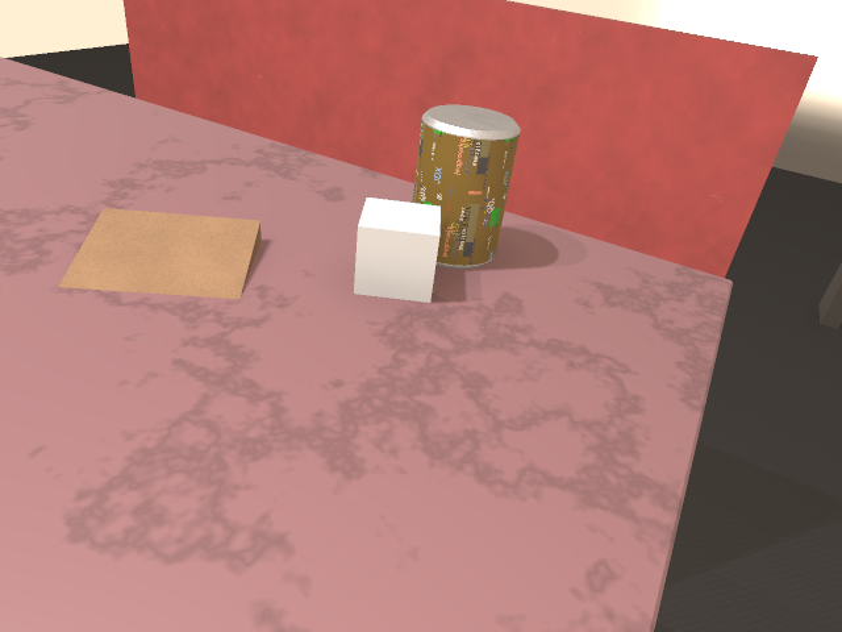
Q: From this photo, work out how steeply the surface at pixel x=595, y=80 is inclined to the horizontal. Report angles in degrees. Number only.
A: 90
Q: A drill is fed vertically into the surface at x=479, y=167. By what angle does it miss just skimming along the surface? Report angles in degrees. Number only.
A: 0
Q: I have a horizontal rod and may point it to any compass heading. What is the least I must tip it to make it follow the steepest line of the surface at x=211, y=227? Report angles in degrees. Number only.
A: 11
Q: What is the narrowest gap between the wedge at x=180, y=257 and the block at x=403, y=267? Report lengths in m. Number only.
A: 0.076
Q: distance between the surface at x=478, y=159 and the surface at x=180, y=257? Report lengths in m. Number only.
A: 0.223
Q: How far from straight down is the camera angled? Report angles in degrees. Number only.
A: 58
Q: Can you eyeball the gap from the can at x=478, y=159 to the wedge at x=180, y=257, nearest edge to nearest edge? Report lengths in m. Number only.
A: 0.118
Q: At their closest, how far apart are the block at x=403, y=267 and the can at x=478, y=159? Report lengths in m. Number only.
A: 0.004
